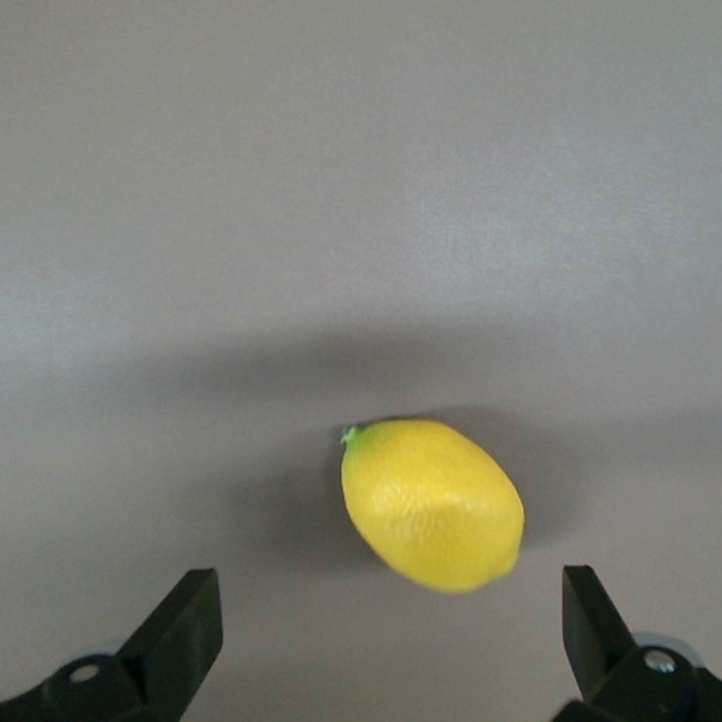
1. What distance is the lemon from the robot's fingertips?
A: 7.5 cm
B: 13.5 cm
A
